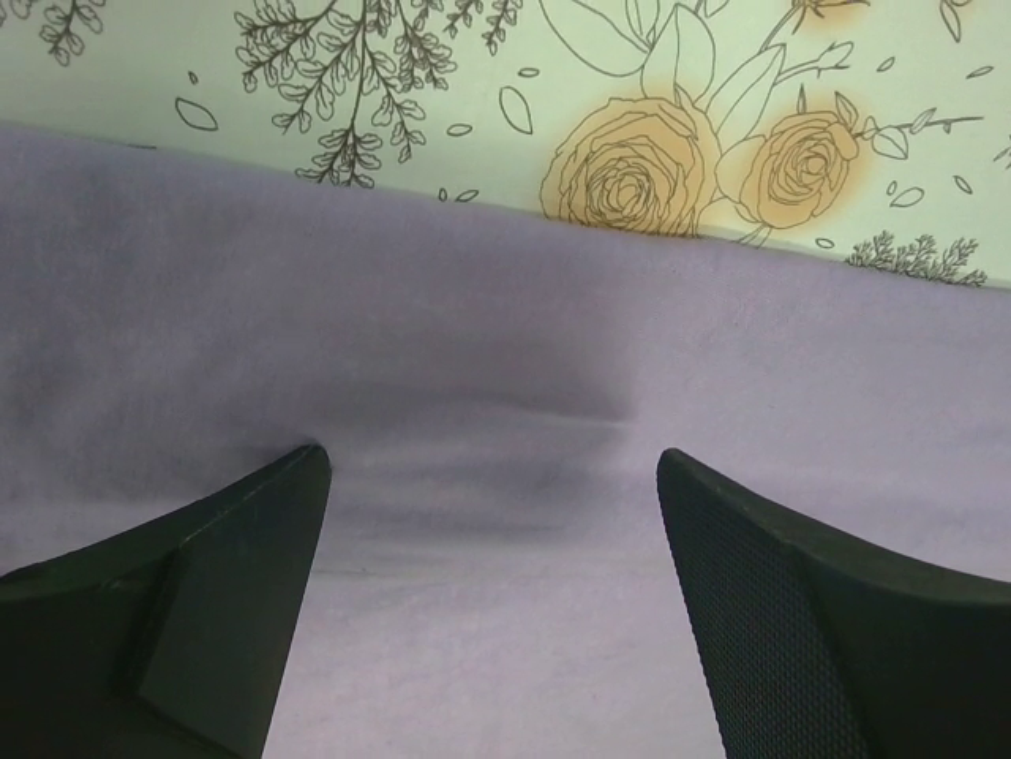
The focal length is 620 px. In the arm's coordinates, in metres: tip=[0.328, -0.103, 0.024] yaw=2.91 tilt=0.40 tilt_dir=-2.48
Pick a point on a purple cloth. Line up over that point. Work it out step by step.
Purple cloth: pixel (496, 370)
Going straight down, the gripper lands at: (477, 435)
Offset right in the image ≈ 0.005 m
Offset up in the image ≈ 0.019 m
Image right, in the arm's axes = (cos(yaw), sin(yaw)) = (cos(2.91), sin(2.91)) = (-0.973, 0.230)
Image up, in the arm's axes = (-sin(yaw), cos(yaw)) = (-0.230, -0.973)
Move = offset right × image right + offset up × image up = 0.005 × (-0.973, 0.230) + 0.019 × (-0.230, -0.973) = (-0.009, -0.017) m
Goal = tip + move = (0.328, -0.103) + (-0.009, -0.017) = (0.319, -0.120) m
Distance to move = √((-0.009)² + (-0.017)²) = 0.019 m
Lined up to begin with (within 0.02 m)? 0.019 < 0.02, so yes
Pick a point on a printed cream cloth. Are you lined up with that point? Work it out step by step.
Printed cream cloth: pixel (819, 127)
Going straight down, the gripper lands at: (477, 435)
Offset right in the image ≈ 0.076 m
Offset up in the image ≈ 0.071 m
Image right, in the arm's axes = (cos(yaw), sin(yaw)) = (cos(2.91), sin(2.91)) = (-0.973, 0.230)
Image up, in the arm's axes = (-sin(yaw), cos(yaw)) = (-0.230, -0.973)
Move = offset right × image right + offset up × image up = 0.076 × (-0.973, 0.230) + 0.071 × (-0.230, -0.973) = (-0.090, -0.052) m
Goal = tip + move = (0.328, -0.103) + (-0.090, -0.052) = (0.238, -0.155) m
Distance to move = √((-0.090)² + (-0.052)²) = 0.104 m
Lined up (within 0.02 m)? 0.104 ≥ 0.02, so no
